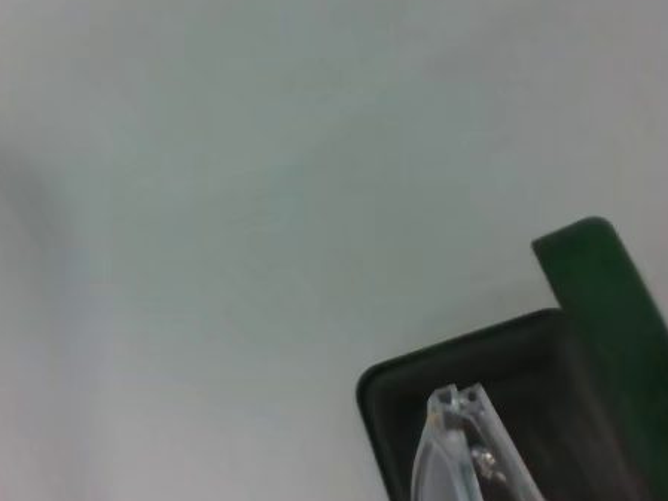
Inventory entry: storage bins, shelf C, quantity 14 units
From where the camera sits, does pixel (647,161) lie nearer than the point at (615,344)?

No

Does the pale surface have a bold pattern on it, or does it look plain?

It looks plain, with only soft shading across it.

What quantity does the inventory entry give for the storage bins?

The entry gives a quantity of 14 units.

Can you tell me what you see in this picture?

A blurry view of a plain pale surface, with a dark container-like object, a dark green piece beside it and a clear or greyish gripper tip in the lower right.

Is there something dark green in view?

Yes, there is a dark green piece on the right side.

